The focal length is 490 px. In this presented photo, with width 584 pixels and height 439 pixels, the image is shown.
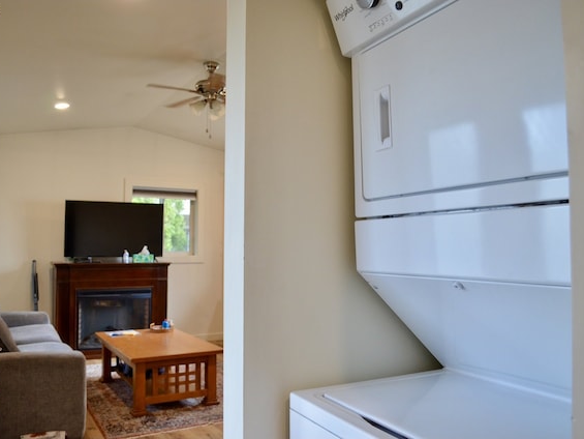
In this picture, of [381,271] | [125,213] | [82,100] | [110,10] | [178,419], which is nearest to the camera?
[381,271]

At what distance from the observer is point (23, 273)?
5.34 m

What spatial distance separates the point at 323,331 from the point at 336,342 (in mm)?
51

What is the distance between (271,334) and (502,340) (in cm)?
51

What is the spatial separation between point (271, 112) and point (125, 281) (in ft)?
15.7

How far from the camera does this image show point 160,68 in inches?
158

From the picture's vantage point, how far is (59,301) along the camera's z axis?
205 inches

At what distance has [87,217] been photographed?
549cm

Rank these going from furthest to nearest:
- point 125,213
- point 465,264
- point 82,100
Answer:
1. point 125,213
2. point 82,100
3. point 465,264

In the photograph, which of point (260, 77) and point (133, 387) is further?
point (133, 387)

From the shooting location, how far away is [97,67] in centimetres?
365

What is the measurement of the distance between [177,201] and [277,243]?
18.0 feet

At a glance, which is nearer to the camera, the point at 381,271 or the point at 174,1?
the point at 381,271

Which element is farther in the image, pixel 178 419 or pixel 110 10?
pixel 178 419

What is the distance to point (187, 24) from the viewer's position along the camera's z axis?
10.4 feet

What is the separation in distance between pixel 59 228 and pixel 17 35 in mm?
3085

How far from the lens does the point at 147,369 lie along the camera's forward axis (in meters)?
3.53

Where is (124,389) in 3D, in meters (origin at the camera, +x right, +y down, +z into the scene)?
(-1.40, 1.42, 4.07)

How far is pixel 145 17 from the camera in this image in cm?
293

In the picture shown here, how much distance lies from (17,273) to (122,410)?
2645 mm

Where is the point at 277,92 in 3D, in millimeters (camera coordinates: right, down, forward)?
(-36, -310, 1200)

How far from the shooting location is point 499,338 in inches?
41.7

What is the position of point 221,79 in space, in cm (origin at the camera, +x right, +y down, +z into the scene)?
(-53, -105, 366)
